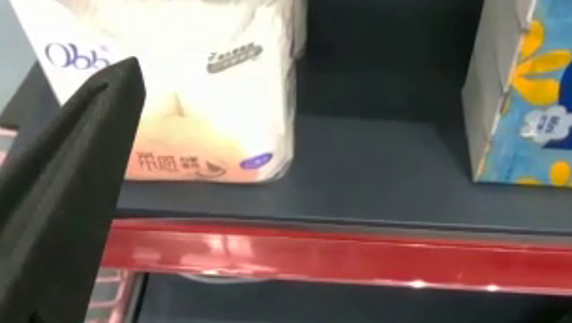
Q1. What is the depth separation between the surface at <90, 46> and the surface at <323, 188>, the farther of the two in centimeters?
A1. 9.5 centimeters.

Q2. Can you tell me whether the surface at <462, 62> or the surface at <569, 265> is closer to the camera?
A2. The surface at <569, 265>.

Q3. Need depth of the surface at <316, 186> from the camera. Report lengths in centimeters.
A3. 45.6 centimeters.

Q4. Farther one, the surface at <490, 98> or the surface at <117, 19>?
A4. The surface at <490, 98>.

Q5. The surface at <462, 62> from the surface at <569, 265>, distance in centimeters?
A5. 19.2 centimeters.

